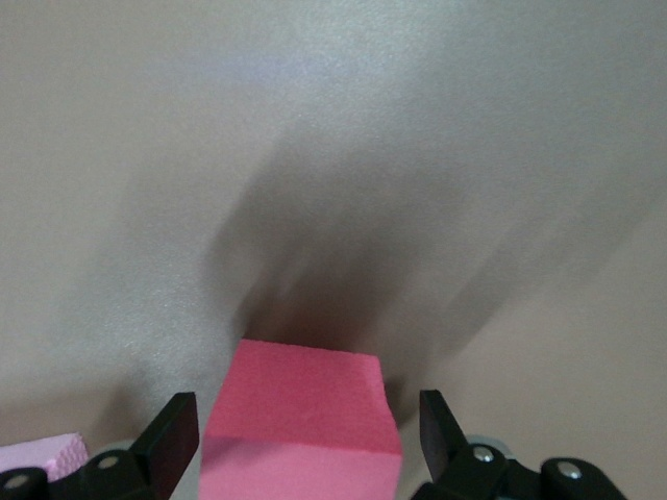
<question>The distance from the gripper fingertips to the pale pink block at 58,455 is what (centimetres)? Number only.</question>
<answer>10.9</answer>
